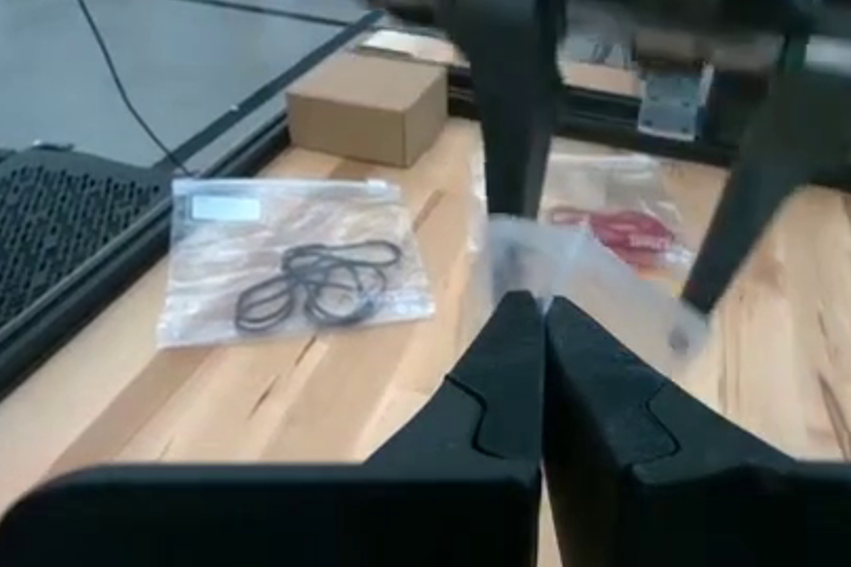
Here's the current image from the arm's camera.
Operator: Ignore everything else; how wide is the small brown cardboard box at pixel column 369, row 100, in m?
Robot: Roughly 0.137 m.
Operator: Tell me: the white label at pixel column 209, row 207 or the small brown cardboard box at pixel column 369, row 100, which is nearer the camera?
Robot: The white label is the nearer one.
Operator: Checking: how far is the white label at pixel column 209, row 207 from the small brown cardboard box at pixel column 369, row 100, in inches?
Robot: I get 6.2 in.
